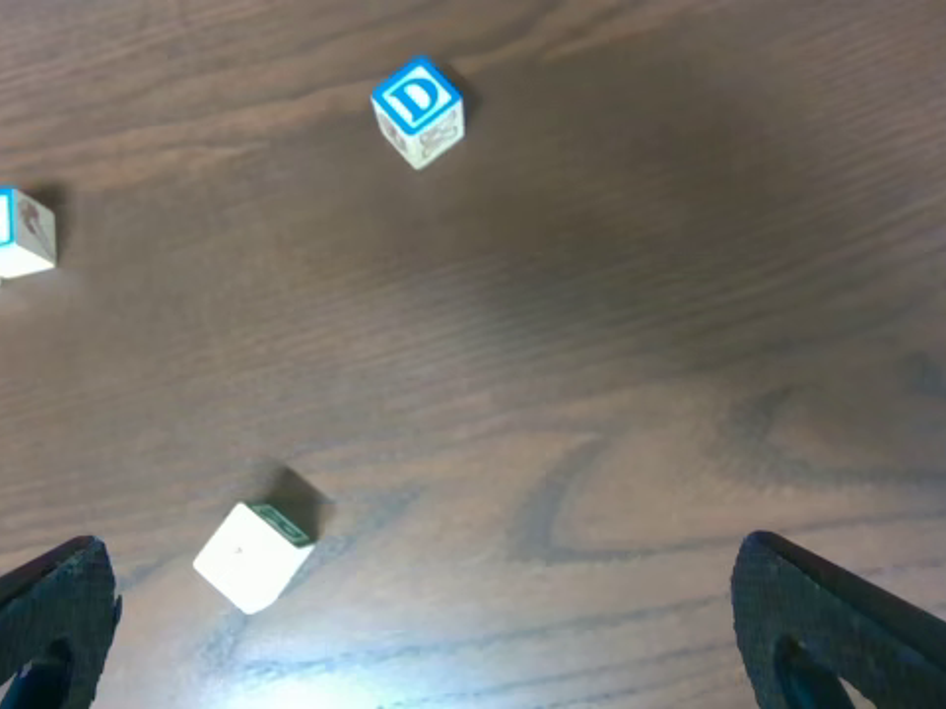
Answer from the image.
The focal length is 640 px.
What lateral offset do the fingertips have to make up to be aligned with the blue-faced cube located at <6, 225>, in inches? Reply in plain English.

Close to 7.3 inches left.

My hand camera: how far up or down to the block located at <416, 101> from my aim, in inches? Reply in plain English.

The block located at <416, 101> is 2.2 inches up.

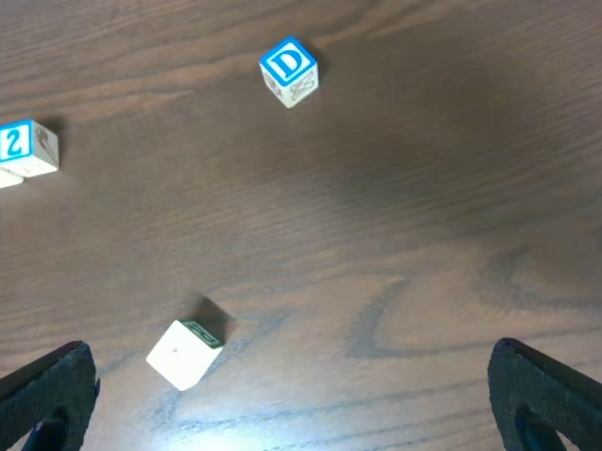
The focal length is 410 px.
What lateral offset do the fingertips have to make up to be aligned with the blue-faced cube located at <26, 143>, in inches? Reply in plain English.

Close to 7.3 inches left.

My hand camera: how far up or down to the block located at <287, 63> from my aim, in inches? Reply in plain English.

The block located at <287, 63> is 2.2 inches up.

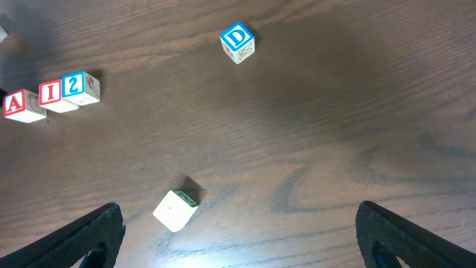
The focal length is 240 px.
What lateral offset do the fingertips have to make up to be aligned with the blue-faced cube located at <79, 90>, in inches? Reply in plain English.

Close to 7.3 inches left.

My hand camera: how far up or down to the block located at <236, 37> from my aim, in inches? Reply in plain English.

The block located at <236, 37> is 2.2 inches up.

